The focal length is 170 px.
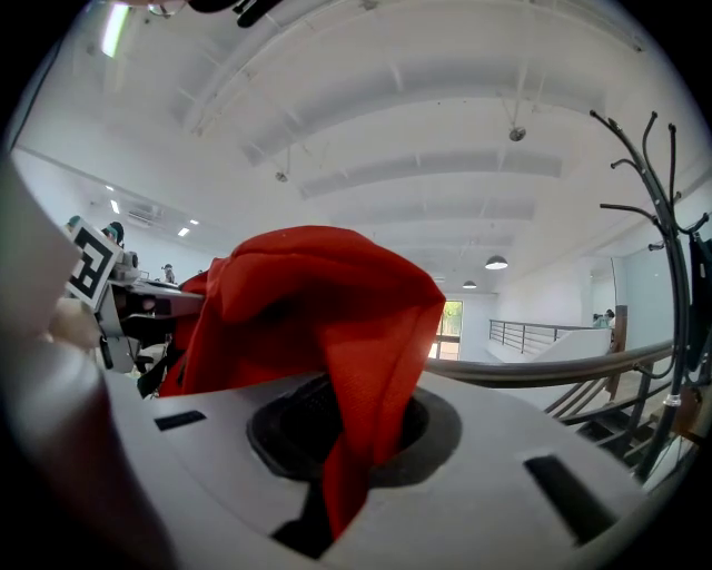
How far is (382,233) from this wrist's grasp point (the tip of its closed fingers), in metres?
5.294

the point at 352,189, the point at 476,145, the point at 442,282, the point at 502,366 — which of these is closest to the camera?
the point at 502,366

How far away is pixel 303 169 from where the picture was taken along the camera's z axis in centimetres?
300.6

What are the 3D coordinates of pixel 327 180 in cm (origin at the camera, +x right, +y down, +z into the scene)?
(-68.8, -218.6, 335.5)

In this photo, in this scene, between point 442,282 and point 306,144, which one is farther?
point 442,282

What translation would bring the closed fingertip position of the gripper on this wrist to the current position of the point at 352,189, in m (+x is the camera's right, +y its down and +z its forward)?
(-0.148, -2.132, 3.486)

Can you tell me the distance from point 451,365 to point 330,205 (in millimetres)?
4483

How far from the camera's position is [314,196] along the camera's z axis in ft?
12.812

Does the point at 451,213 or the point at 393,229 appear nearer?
the point at 451,213

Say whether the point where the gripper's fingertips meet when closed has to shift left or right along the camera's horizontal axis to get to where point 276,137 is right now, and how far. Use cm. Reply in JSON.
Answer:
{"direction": "left", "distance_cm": 136.7}

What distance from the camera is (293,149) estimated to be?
2.455 m

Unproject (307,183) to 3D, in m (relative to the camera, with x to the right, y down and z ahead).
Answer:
(-1.167, -2.206, 3.425)

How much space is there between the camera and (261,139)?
212.0 centimetres

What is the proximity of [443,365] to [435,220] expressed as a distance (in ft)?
14.393

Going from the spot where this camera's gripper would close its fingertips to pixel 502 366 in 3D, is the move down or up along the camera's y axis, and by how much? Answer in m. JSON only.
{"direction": "down", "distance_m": 0.226}

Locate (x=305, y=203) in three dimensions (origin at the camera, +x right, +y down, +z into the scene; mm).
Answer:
(-1416, -2035, 4105)

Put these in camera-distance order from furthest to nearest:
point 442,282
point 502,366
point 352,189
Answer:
point 442,282 → point 352,189 → point 502,366

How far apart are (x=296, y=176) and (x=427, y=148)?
2676 millimetres

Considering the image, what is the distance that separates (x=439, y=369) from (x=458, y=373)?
0.207 feet

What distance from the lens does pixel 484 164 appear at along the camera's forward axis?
7.376 feet

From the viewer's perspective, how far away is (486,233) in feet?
13.192

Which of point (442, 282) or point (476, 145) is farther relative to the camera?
point (442, 282)

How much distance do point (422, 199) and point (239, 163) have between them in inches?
156.97

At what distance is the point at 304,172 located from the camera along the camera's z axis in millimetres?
3064

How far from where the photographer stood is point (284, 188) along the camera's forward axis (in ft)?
11.236

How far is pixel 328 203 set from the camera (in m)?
4.111

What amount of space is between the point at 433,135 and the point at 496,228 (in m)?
3.231
